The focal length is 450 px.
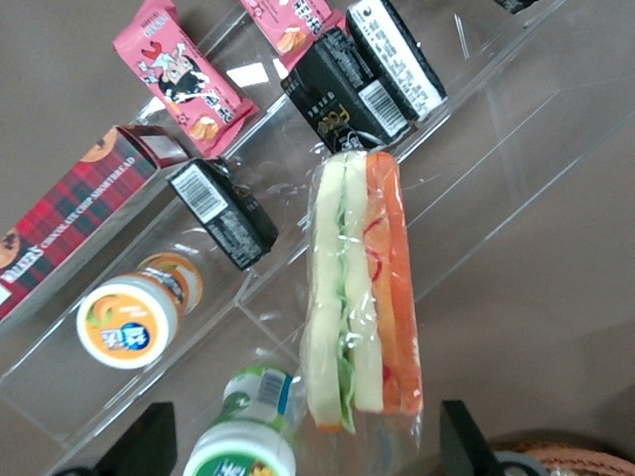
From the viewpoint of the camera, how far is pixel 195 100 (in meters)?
0.345

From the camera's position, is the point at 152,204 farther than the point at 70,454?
No

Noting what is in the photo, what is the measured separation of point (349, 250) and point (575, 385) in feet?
1.207

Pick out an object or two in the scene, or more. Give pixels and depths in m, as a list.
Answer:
- green-lidded bottle (243, 473): 0.217 m
- sandwich (359, 290): 0.210 m
- orange-lidded cup (127, 320): 0.270 m

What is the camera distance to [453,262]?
0.286 meters

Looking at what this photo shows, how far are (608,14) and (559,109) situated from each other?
85mm

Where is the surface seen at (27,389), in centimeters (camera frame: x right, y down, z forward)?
(-29.8, 15.6, 47.1)

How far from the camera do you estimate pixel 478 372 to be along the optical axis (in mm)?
449

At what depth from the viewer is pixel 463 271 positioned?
430 mm

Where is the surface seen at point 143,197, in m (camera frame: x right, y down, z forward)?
(-0.131, -0.030, 0.349)

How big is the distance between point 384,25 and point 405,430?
8.39 inches

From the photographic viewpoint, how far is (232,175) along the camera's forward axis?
307 millimetres

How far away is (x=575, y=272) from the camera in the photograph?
0.423 metres

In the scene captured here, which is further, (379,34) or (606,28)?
(606,28)

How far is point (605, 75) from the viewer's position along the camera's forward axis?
386mm

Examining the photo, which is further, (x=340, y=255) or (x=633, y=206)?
(x=633, y=206)

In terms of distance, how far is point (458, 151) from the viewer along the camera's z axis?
1.335ft

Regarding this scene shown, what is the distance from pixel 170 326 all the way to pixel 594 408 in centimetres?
43.6
